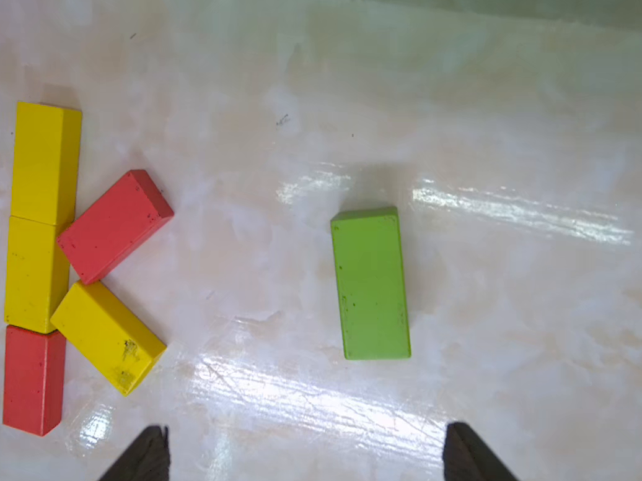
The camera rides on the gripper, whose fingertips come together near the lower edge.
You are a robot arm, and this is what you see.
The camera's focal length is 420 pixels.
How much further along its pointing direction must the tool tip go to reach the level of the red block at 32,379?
4.6 inches
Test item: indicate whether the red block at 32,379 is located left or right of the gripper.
left
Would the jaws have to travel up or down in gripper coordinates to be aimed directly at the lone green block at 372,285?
down
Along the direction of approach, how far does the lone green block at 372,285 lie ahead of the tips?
3.6 inches
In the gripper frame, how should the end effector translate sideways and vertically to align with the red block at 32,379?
left by 6.4 inches, then down by 4.1 inches
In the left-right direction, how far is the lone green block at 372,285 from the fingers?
right by 1.2 inches
